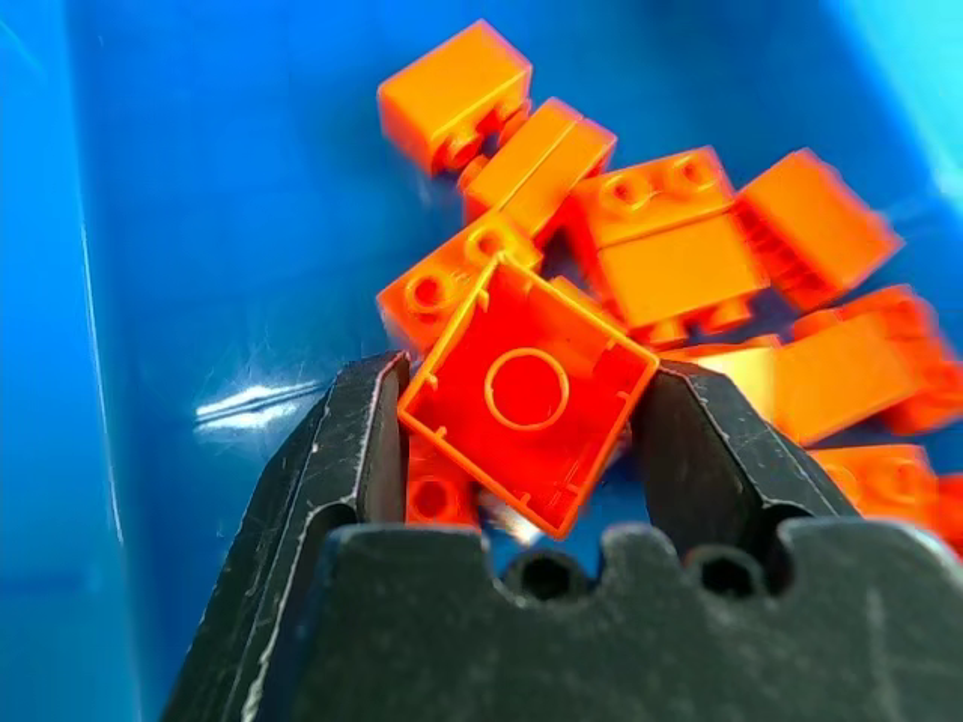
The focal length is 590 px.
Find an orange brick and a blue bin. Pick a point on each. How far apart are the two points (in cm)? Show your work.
Orange brick: at (456, 97), depth ≈ 13.2 cm
Blue bin: at (212, 209), depth ≈ 13.8 cm
Offset in the image plane ≈ 6.2 cm
Depth offset = 13.8 - 13.2 = 0.6 cm
Straight-line distance = √(offset in the image plane² + depth offset²) = √(6.2² + 0.6²) = 6.2 cm
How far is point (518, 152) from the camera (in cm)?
12.8
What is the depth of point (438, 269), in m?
0.110
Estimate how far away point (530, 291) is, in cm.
11.1
